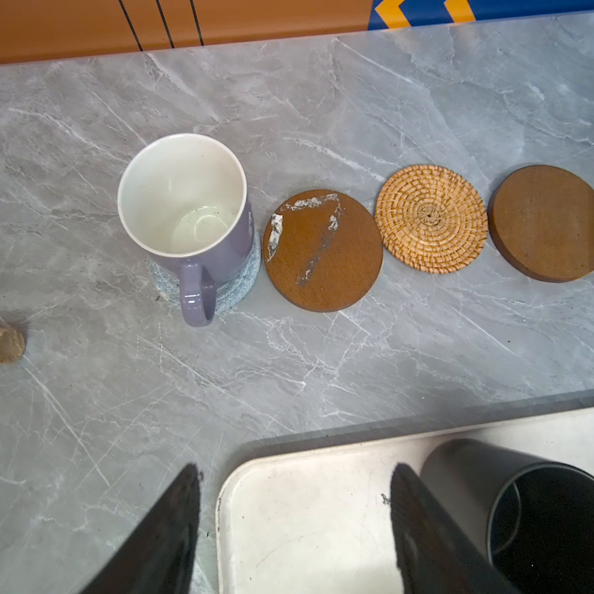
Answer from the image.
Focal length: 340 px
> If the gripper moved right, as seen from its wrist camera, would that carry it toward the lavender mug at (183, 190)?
No.
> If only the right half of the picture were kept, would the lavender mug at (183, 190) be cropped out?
Yes.
